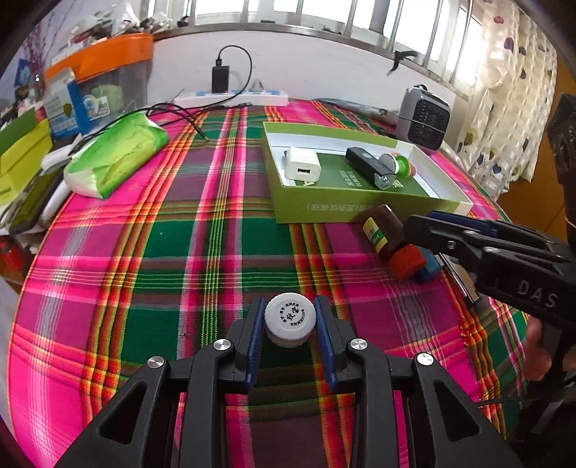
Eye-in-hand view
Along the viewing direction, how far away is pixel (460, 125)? approximately 0.540 m
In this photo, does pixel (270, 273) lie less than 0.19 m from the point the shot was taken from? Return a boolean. true
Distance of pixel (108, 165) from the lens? approximately 0.163 m
